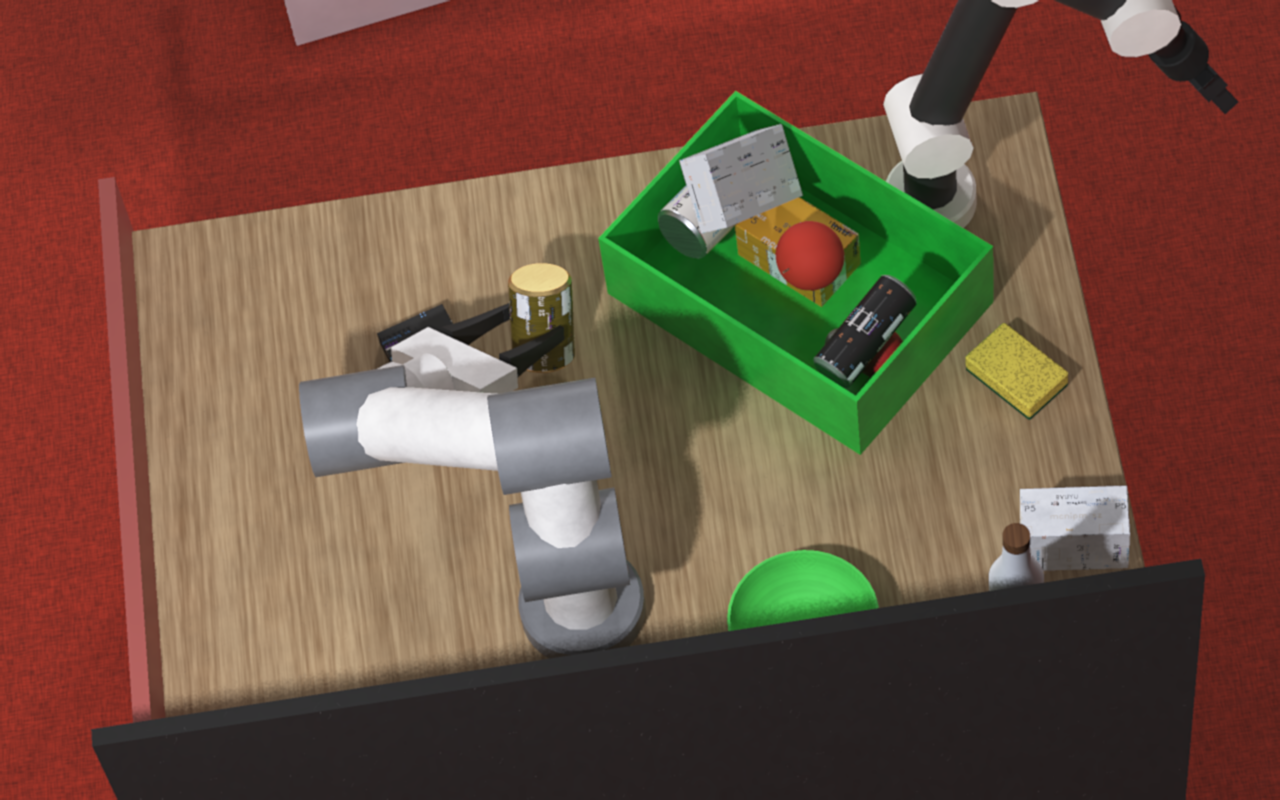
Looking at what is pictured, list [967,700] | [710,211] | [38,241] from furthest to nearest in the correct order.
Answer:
1. [38,241]
2. [710,211]
3. [967,700]

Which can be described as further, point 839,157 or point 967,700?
point 839,157

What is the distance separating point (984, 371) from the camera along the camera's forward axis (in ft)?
14.524

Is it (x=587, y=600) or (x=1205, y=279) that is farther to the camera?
(x=1205, y=279)

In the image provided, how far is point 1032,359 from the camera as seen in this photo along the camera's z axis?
174.38 inches

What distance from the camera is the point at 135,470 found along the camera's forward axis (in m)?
4.379

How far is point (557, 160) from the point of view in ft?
17.879

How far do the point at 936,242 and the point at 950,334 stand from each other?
11.5 centimetres

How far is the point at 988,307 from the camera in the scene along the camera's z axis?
14.776 ft

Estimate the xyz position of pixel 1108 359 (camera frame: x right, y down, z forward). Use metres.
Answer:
(0.639, -0.055, 5.200)

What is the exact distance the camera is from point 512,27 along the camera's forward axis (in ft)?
18.306

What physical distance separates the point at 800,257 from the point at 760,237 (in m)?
0.115

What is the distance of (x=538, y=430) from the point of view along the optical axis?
159.37 inches

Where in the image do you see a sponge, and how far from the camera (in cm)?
[1016, 371], 442.3 cm

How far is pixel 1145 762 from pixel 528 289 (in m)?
0.886

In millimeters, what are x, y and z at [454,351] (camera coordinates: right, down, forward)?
(-213, -56, 4369)

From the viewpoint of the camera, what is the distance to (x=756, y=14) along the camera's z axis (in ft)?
18.223

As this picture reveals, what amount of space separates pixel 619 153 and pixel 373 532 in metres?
1.181
